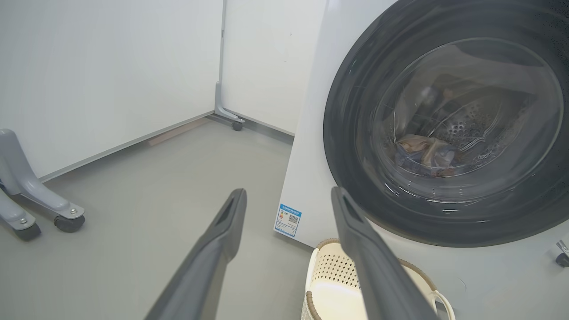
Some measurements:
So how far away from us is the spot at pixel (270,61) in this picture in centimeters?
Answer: about 91.4 centimeters
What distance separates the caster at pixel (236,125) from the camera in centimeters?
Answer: about 108.5 centimeters
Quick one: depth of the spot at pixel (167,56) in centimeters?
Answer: about 77.1 centimeters
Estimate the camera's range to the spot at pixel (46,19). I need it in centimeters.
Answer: about 45.8 centimeters
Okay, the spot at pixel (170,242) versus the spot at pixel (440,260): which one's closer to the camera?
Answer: the spot at pixel (440,260)
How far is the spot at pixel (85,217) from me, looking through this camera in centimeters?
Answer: about 55.4 centimeters
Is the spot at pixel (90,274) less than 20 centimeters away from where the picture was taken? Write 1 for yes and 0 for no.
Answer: 0
